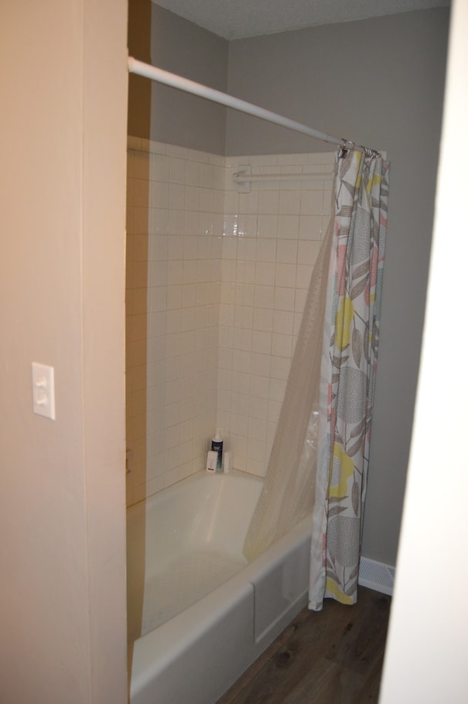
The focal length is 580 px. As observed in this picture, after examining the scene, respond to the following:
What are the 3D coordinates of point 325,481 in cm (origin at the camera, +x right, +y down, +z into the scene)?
(38, 54, 245)

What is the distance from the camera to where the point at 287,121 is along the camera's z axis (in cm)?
190

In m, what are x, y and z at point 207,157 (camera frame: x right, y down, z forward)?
(-0.13, -0.94, 2.83)

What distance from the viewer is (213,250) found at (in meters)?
2.95

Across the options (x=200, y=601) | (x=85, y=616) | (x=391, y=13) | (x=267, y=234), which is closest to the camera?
(x=85, y=616)

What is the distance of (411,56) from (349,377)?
135 centimetres

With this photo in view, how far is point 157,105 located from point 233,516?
1970 millimetres

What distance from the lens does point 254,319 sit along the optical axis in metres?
2.96

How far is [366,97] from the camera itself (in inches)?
99.7

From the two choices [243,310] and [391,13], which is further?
[243,310]

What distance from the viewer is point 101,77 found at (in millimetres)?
1178

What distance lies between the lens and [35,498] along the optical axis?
141 cm

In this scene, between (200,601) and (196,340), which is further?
(196,340)

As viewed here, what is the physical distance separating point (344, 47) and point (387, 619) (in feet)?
8.15

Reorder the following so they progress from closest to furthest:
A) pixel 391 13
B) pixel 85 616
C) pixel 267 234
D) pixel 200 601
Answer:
pixel 85 616 < pixel 200 601 < pixel 391 13 < pixel 267 234

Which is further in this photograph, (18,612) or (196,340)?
(196,340)

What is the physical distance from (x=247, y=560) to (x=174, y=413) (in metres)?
0.77

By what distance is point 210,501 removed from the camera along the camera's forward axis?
9.81 ft

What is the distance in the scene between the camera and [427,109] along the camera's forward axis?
7.87 ft

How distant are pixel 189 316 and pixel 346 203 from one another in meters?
0.98

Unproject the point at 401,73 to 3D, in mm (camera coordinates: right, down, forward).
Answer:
(698, -1165, 2440)

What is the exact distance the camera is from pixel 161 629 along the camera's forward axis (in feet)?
6.17

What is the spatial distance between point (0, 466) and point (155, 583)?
4.52 ft
